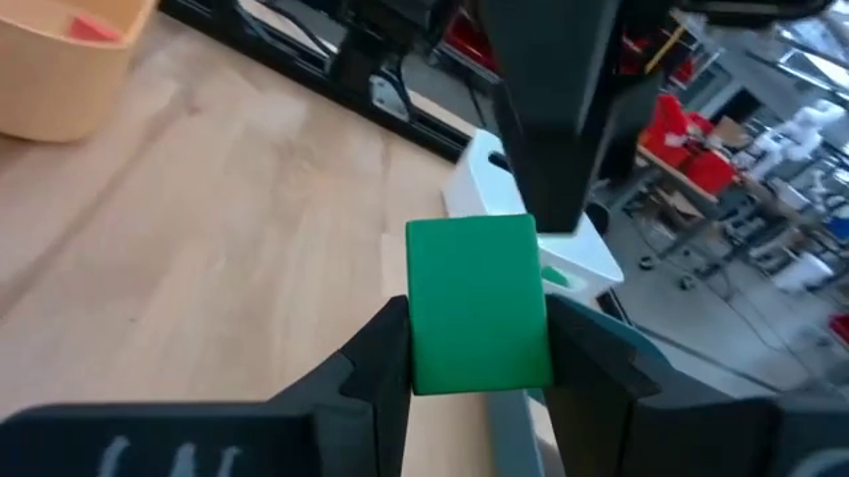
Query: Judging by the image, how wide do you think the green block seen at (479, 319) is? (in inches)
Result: roughly 1.1 in
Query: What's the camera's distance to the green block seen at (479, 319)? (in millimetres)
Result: roughly 90 mm
